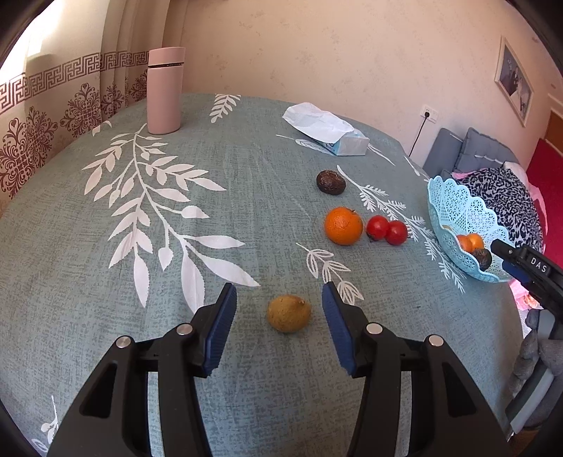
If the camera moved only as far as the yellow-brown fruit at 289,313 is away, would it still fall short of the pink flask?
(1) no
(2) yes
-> (2)
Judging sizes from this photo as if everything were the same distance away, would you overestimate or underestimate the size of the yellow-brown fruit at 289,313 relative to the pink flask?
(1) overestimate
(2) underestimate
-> (1)
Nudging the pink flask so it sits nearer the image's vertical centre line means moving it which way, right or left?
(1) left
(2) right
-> (2)
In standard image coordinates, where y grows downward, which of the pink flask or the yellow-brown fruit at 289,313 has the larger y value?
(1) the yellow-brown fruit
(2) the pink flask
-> (1)
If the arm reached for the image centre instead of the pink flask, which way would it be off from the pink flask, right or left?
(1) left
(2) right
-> (2)
